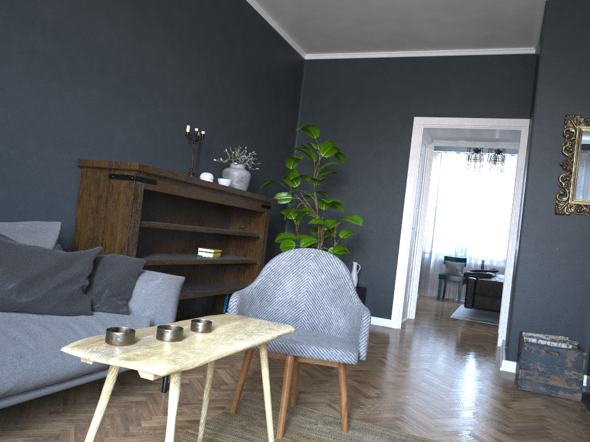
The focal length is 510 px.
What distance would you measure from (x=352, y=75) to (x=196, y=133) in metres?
2.58

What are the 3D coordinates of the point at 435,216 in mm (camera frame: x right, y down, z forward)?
(2691, -239, 9798)

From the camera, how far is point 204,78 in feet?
13.7

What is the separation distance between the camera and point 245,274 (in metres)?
4.63

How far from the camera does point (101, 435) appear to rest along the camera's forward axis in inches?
79.0

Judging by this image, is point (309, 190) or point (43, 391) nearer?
point (43, 391)

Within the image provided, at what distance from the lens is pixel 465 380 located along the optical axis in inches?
140

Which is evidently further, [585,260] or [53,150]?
[585,260]

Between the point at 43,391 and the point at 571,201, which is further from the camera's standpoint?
the point at 571,201

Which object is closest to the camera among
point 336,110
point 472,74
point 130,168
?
point 130,168

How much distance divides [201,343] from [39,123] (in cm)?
200

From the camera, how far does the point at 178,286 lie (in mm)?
2590

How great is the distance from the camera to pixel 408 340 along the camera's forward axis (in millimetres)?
4793

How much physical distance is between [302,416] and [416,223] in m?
4.15

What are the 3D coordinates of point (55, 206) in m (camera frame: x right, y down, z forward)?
(-1.38, -0.13, 2.93)

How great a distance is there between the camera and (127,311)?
2.37 m

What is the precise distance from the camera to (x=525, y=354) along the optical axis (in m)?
3.44

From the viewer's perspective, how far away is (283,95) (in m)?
5.62

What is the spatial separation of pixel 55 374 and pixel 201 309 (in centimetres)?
260

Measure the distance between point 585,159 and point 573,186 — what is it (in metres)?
0.22

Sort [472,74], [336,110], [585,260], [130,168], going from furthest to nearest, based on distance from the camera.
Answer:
[336,110], [472,74], [585,260], [130,168]

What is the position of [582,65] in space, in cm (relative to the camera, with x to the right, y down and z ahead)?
(221, -126, 393)

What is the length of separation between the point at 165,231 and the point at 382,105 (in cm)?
301
